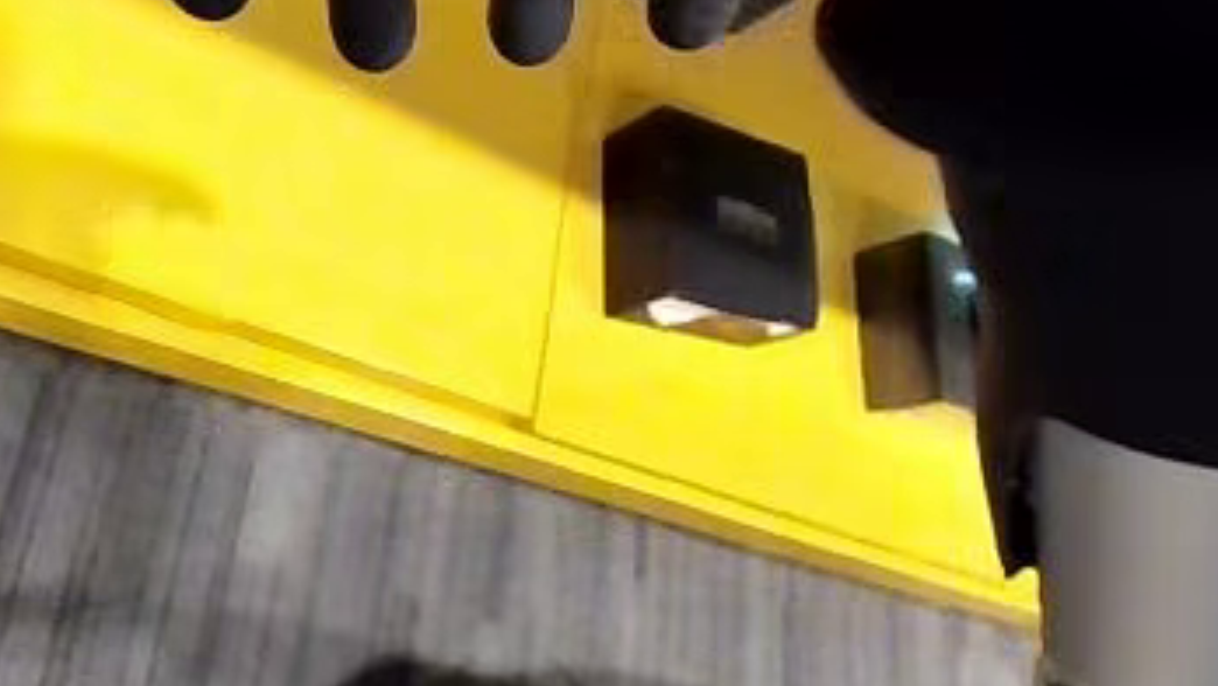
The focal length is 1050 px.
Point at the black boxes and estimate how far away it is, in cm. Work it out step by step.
Pixel: (712, 225)
Opposite edges: (710, 120), (710, 334)
Span in pixels = 334 - 120 = 214 px
True span ≈ 12.7 cm
Depth = focal length × true span / span in pixels = 1050 × 12.7 / 214 = 62.3 cm
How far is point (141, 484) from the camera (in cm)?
57.8
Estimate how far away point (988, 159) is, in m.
0.069
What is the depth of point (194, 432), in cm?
60.1
